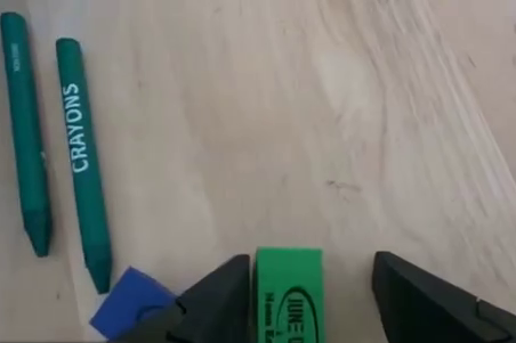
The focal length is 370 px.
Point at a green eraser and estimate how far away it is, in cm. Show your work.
Pixel: (288, 323)
Endpoints: (257, 327), (323, 327)
Size in the image = 323 − 257 = 66 px
Real size ≈ 1.7 cm
Distance = focal length × real size / size in the image = 370 × 1.7 / 66 = 9.5 cm
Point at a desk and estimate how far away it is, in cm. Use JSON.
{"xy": [424, 133], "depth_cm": 11.2}
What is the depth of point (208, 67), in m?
0.120
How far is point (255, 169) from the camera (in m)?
0.112
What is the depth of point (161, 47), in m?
0.122
